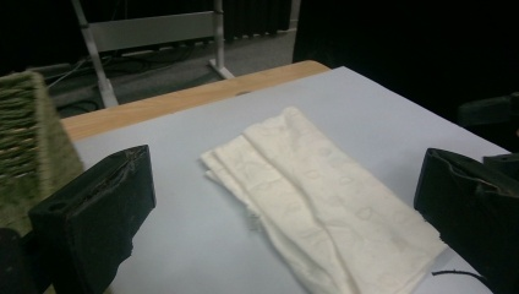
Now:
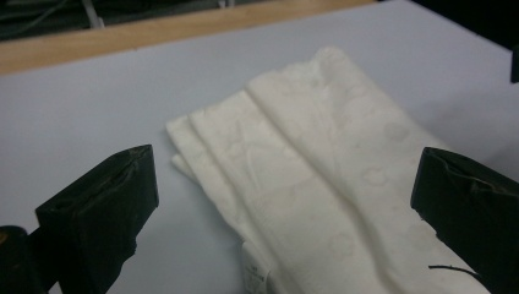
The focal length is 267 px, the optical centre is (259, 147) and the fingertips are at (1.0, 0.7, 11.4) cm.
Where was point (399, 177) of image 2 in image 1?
[325, 174]
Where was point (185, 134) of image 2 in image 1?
[211, 159]
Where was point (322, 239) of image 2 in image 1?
[284, 203]
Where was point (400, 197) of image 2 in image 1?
[325, 183]
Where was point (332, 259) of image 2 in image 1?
[290, 211]
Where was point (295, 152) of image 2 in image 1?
[271, 166]
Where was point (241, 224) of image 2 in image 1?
[246, 200]
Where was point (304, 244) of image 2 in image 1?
[276, 206]
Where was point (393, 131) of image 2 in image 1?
[323, 151]
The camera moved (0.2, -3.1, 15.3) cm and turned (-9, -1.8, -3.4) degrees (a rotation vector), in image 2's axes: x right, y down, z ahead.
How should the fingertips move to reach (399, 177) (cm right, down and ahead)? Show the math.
In image 1: (325, 174)
Lens distortion: small
Without the rotation = (325, 174) rotated by (9, 1.8, 3.4) degrees = (333, 136)
Disparity in x = 333 - 399 = -66 px
Pixels from centre = 333 - 259 = 74 px
Depth = (focal length × move right - pixels from centre × move ahead) / disparity = (267 × 0.2 - 74 × 15.3) / (-66) = (53.4 - 1132.2) / (-66) = -1078.8 / (-66) = 16.3 cm
Right of the camera = (x - centre x) × depth / focal length = (399 - 259) × 16.3 / 267 = 8.5 cm
Down from the camera = (y - centre y) × depth / focal length = (177 - 147) × 16.3 / 267 = 1.8 cm
From the fingertips = (right, down, depth) - fingertips = (8.5, 1.8, 16.3) - (1.0, 0.7, 11.4) = (7.5, 1.1, 4.9) cm
Is that point where the fingertips would close? no
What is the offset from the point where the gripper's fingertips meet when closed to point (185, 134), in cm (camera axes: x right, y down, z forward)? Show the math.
In image 1: (211, 159)
Lens distortion: small
Without the rotation = (211, 159) rotated by (9, 1.8, 3.4) degrees = (220, 114)
Disparity in x = 220 - 185 = 35 px
Pixels from centre = 220 - 259 = -39 px
Depth = (focal length × move right - pixels from centre × move ahead) / disparity = (267 × 0.2 - (-39) × 15.3) / 35 = (53.4 - (-596.7)) / 35 = 650.1 / 35 = 18.6 cm
Right of the camera = (x - centre x) × depth / focal length = (185 - 259) × 18.6 / 267 = -5.2 cm
Down from the camera = (y - centre y) × depth / focal length = (134 - 147) × 18.6 / 267 = -0.9 cm
From the fingertips = (right, down, depth) - fingertips = (-5.2, -0.9, 18.6) - (1.0, 0.7, 11.4) = (-6.2, -1.6, 7.2) cm
Is that point where the fingertips would close? no
